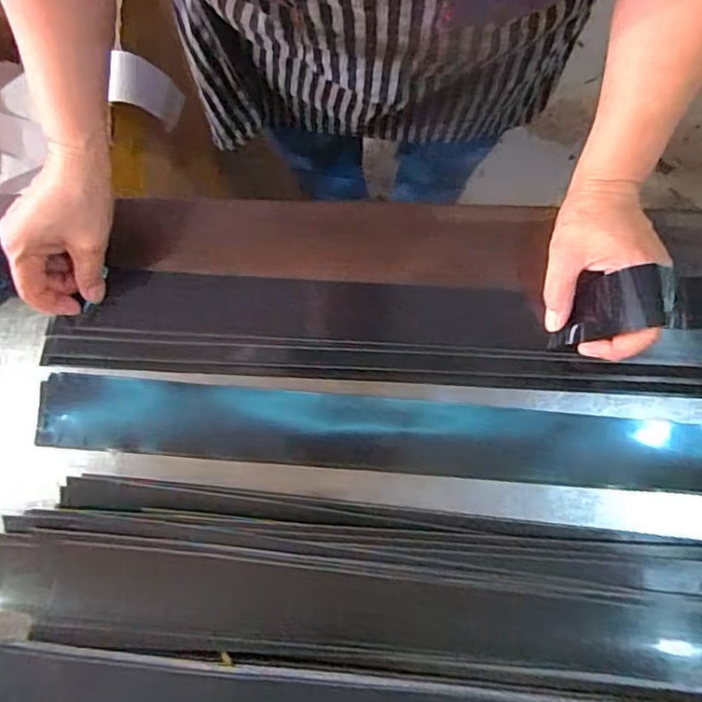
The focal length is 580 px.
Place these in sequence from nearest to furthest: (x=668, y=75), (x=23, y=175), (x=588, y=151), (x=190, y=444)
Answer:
(x=668, y=75)
(x=588, y=151)
(x=190, y=444)
(x=23, y=175)

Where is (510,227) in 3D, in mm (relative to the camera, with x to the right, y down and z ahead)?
(125, -100, 456)

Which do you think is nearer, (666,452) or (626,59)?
(626,59)

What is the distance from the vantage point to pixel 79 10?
345mm

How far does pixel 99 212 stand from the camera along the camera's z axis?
0.39 meters

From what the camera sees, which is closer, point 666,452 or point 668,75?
point 668,75

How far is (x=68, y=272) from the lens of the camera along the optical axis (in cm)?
43.4

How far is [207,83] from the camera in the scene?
2.035 ft

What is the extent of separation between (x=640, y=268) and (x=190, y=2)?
18.24 inches

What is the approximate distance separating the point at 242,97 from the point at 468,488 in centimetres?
50.0

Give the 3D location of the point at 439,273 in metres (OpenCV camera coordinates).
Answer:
(0.070, -0.065, 0.465)

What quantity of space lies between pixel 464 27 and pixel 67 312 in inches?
14.42

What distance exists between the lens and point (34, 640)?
1.339 ft

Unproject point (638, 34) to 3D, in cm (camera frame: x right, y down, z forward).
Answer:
(18.5, -20.6, 36.2)

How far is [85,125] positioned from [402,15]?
23.2 centimetres

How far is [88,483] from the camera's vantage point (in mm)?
443

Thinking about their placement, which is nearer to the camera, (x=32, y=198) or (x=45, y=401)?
(x=32, y=198)

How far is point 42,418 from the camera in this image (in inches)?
17.38

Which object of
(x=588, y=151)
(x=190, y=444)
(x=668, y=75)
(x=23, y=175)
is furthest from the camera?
(x=23, y=175)

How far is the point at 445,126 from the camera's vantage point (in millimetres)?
717

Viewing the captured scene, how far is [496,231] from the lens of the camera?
457mm

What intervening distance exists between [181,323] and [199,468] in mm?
364

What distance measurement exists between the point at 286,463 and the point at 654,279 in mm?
299
